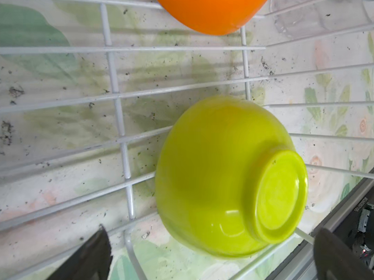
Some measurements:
The lime-green bowl at (224, 178) is at a depth of 5.1in.
Relative to the jaws, the side-to-side position of the lime-green bowl at (224, 178) is 0.3in right.
